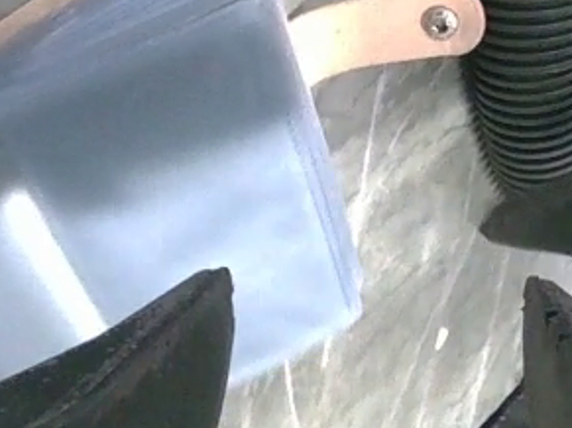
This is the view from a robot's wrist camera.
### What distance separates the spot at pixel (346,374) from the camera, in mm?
Around 304 millimeters.

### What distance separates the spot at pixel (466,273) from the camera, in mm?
Around 357 millimeters.

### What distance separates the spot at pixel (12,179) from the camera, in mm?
Around 173 millimeters.

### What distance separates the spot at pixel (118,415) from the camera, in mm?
Around 95 millimeters.

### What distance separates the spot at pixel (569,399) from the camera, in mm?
Around 101 millimeters.

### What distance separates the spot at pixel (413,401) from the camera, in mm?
Around 349 millimeters.

